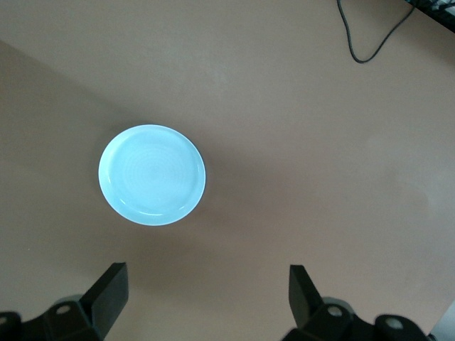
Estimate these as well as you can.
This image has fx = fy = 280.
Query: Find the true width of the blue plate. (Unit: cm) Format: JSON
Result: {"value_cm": 18.7}
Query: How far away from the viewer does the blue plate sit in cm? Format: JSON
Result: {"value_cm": 50.0}
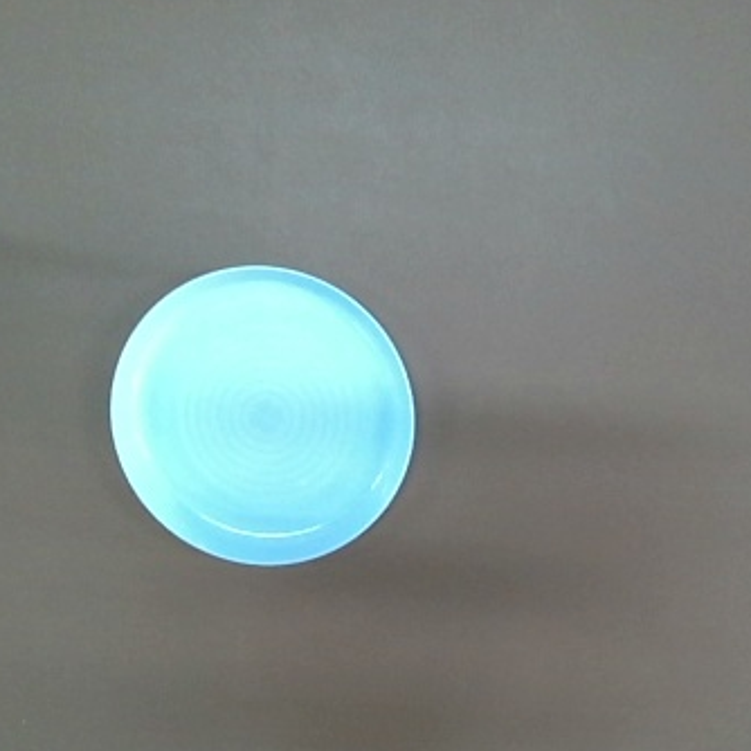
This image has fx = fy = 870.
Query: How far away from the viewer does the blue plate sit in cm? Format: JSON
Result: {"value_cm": 54.9}
